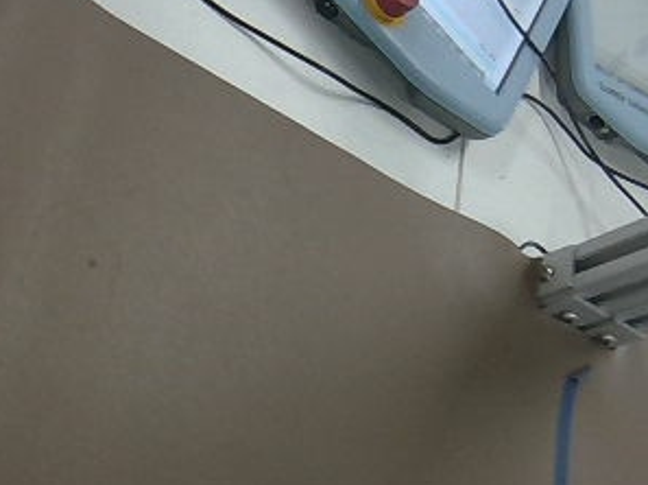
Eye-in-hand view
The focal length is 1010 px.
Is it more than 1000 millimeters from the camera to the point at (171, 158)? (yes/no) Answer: no
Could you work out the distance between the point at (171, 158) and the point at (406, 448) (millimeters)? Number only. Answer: 169
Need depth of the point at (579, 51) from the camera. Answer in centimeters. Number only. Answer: 82.5
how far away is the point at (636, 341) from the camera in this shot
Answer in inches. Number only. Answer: 23.8
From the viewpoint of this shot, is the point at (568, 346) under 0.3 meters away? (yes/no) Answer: no
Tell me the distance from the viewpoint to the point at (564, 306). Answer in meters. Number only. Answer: 0.549
